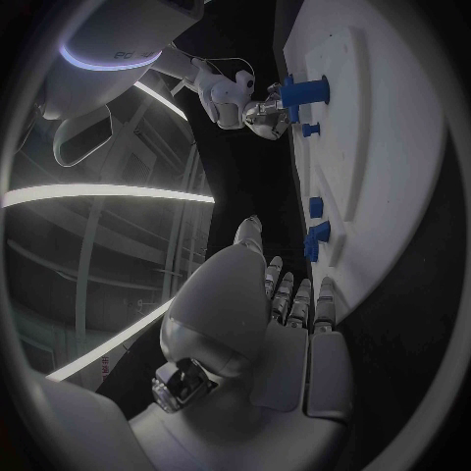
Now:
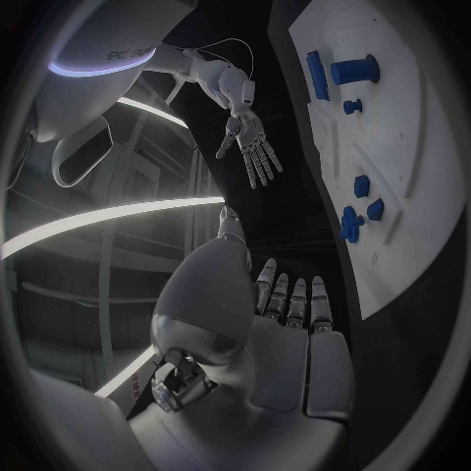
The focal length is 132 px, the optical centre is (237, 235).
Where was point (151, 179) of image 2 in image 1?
[146, 164]
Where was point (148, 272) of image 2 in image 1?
[130, 257]
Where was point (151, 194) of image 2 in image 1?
[144, 180]
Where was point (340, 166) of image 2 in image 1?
[310, 187]
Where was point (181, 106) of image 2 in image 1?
[184, 100]
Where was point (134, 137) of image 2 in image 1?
[136, 119]
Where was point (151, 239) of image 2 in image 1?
[137, 225]
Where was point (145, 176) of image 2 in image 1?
[141, 160]
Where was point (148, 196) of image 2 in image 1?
[141, 181]
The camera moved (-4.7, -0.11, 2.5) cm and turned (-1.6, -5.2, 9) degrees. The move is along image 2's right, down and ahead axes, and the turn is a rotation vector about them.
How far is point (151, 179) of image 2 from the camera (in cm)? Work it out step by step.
Match in image 1: (146, 164)
Lens distortion: too large to triangulate
Depth by eye ≈ 221.3 cm
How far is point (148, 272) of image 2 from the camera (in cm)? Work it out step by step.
Match in image 1: (130, 257)
Lens distortion: too large to triangulate
Depth by eye ≈ 207.7 cm
